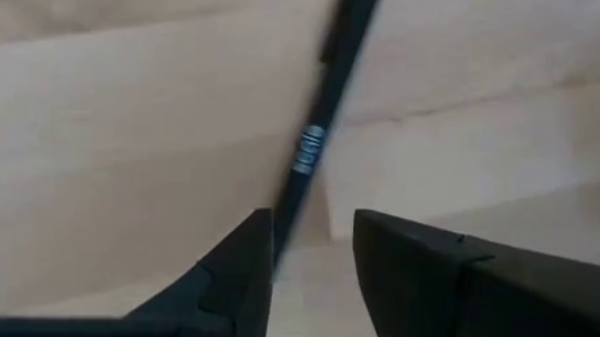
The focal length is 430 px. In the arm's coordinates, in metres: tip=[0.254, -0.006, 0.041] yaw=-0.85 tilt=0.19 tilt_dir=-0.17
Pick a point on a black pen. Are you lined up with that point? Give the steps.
Black pen: pixel (322, 131)
Spot straight below the gripper: (290, 166)
Offset right in the image: about 0.012 m
Offset up in the image: about 0.014 m
Image right, in the arm's axes = (cos(yaw), sin(yaw)) = (cos(-0.85), sin(-0.85)) = (0.660, -0.751)
Image up, in the arm's axes = (-sin(yaw), cos(yaw)) = (0.751, 0.660)
Move = offset right * image right + offset up * image up = 0.012 * (0.660, -0.751) + 0.014 * (0.751, 0.660) = (0.018, 0.000) m
Target = tip + move = (0.254, -0.006) + (0.018, 0.000) = (0.272, -0.006) m
Length of the move = sqrt(0.018^2 + 0.000^2) = 0.018 m
Lined up (within 0.02 m)? 0.018 < 0.02, so yes
